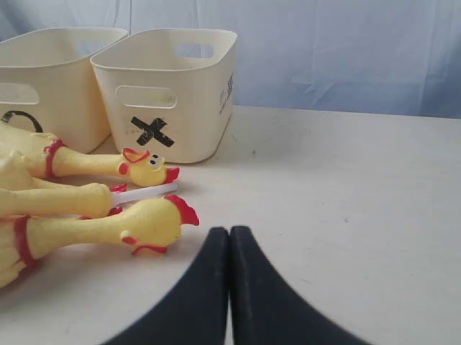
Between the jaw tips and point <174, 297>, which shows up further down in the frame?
point <174, 297>
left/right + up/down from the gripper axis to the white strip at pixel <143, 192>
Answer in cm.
left 10.0 cm, then down 11.9 cm
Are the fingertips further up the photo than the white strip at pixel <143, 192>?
no
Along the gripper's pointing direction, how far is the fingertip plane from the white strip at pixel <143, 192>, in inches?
11.4 in
